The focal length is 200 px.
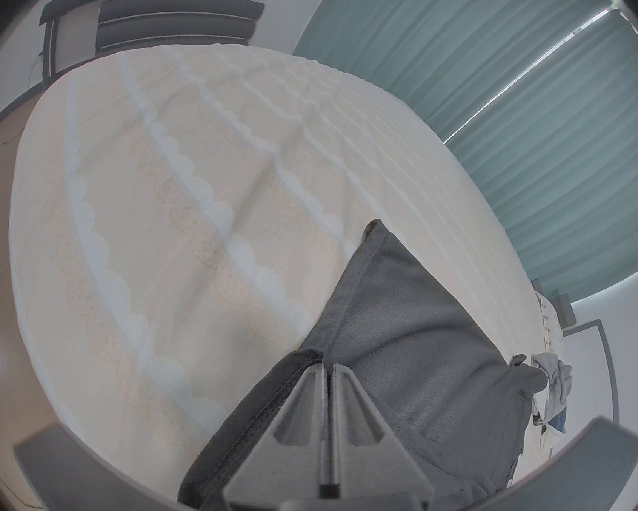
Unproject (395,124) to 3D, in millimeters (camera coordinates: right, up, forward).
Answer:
(212, 376, 480)

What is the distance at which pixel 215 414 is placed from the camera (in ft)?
0.251

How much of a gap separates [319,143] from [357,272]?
17.1 cm

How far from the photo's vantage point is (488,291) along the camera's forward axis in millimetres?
313

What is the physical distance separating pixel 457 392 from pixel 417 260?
0.494 ft

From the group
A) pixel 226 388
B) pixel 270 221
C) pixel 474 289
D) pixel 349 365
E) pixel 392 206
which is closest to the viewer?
pixel 226 388

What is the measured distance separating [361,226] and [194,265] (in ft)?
0.490

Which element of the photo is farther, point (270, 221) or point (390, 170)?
point (390, 170)

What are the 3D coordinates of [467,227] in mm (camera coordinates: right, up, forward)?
(351, 71, 395)

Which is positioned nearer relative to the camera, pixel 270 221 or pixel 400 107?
pixel 270 221

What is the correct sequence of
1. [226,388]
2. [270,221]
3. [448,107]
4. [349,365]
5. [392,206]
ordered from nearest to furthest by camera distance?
[226,388], [349,365], [270,221], [392,206], [448,107]

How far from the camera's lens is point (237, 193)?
0.140 meters

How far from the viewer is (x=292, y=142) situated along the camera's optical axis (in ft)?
0.661

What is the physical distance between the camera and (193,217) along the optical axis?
0.116 metres

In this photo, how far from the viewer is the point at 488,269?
0.365 metres

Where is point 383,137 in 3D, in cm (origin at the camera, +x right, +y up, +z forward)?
(12.9, 24.5, 36.0)

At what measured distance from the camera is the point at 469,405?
14.5 cm

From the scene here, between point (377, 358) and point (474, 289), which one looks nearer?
point (377, 358)

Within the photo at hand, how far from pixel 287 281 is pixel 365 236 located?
0.094 m

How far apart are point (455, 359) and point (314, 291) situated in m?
0.181

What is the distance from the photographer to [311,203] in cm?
17.3

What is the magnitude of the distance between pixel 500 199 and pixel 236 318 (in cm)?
167.1

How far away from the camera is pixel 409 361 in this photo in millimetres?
142
